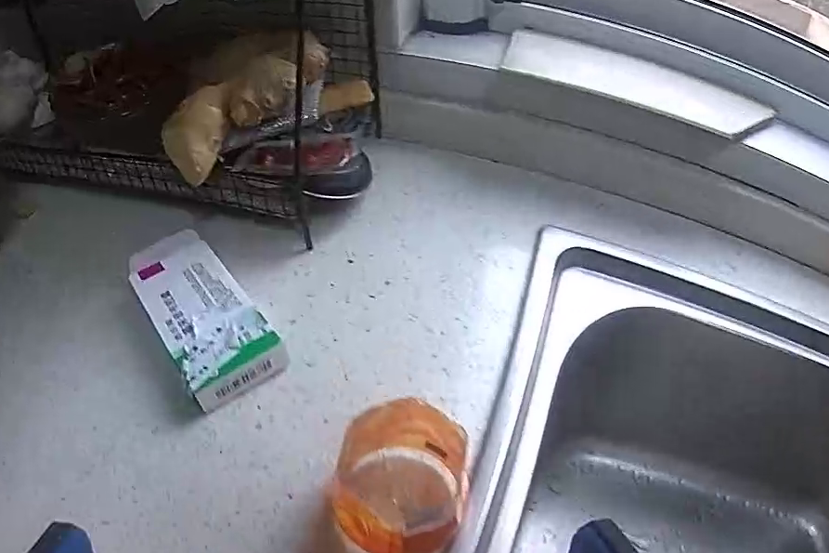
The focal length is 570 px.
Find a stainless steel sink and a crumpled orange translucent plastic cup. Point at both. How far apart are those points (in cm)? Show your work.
Stainless steel sink: pixel (745, 519), depth ≈ 40.6 cm
Crumpled orange translucent plastic cup: pixel (398, 481), depth ≈ 21.7 cm
Offset across the image ≈ 37.0 cm
Depth offset = 40.6 − 21.7 = 18.9 cm
Straight-line distance = √(offset across the image² + depth offset²) = √(37.0² + 18.9²) = 41.5 cm
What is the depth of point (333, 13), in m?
0.346
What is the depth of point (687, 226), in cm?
36.4
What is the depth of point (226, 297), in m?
0.319
